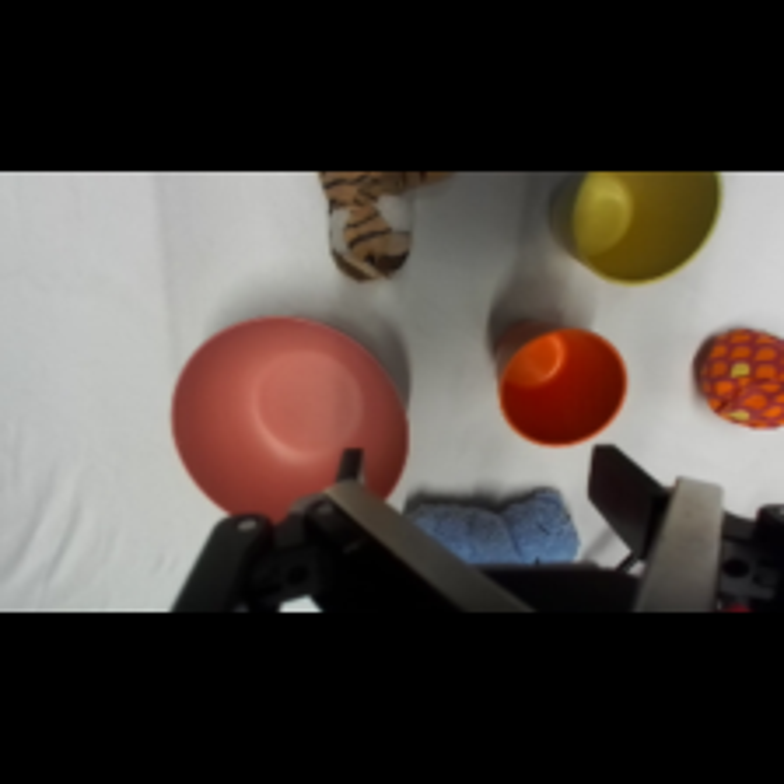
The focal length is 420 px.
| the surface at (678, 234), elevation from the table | 54 millimetres |
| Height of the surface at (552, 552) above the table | 47 millimetres |
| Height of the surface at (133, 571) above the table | 0 millimetres |
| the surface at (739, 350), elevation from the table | 30 millimetres |
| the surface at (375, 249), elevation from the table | 52 millimetres |
